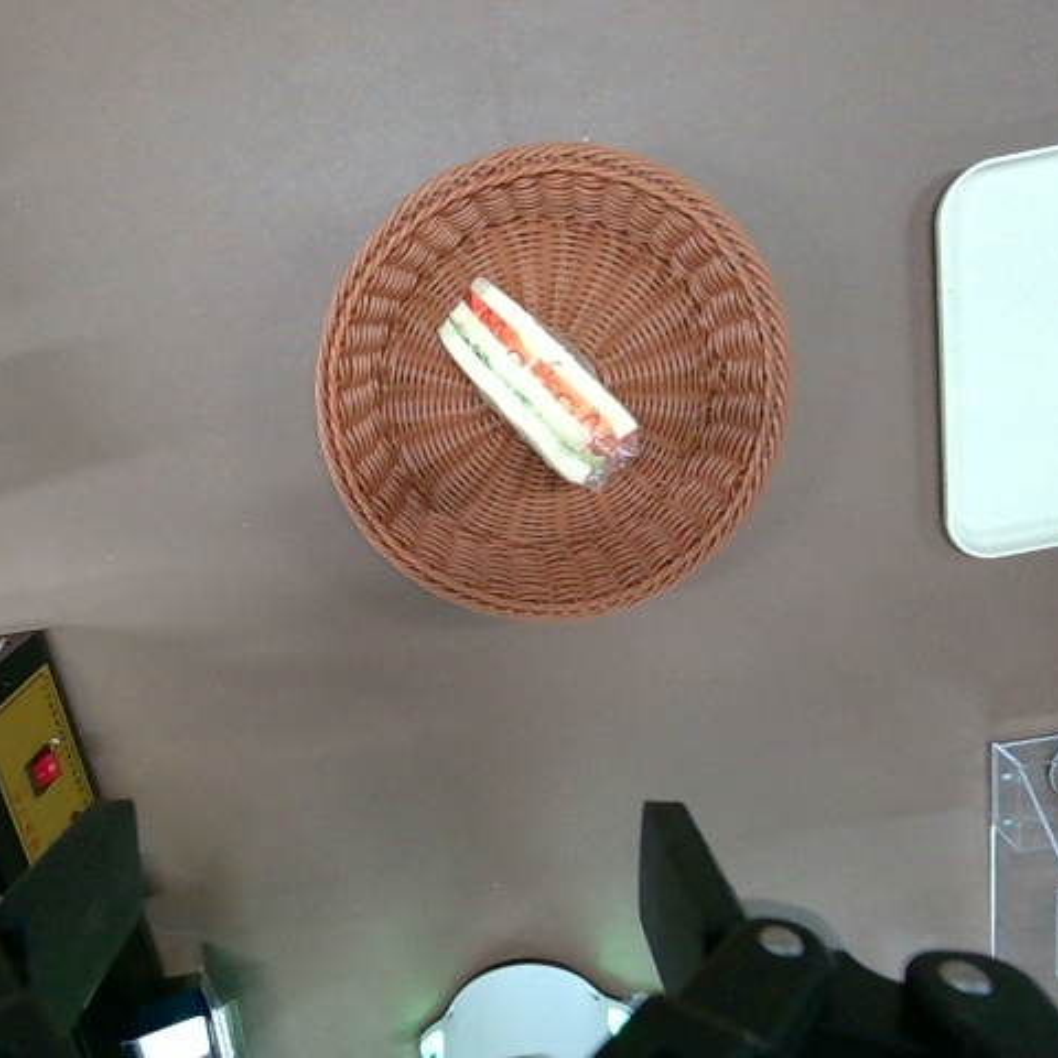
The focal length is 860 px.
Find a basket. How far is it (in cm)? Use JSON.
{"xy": [408, 474], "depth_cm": 58.7}
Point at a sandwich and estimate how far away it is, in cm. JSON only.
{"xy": [538, 382], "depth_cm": 48.7}
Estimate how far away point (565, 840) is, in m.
0.685
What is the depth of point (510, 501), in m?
0.591
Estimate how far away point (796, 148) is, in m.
0.535
